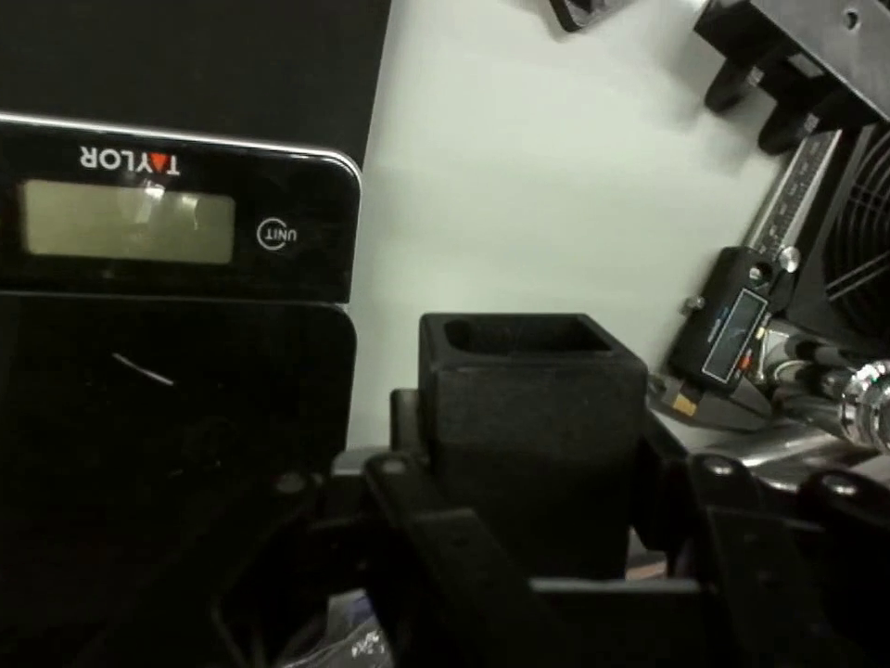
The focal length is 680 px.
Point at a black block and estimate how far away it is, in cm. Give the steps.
Location: (530, 383)
Edges: (426, 441), (636, 447)
Apparent size = sqrt((636 - 426)^2 + (447 - 441)^2) = 210 px
Actual size ≈ 4.3 cm
Depth = focal length * actual size / apparent size = 680 * 4.3 / 210 = 13.9 cm
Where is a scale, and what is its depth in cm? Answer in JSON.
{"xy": [97, 335], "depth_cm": 21.0}
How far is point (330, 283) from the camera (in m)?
0.23
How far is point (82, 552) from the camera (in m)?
0.23
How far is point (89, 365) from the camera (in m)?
0.21
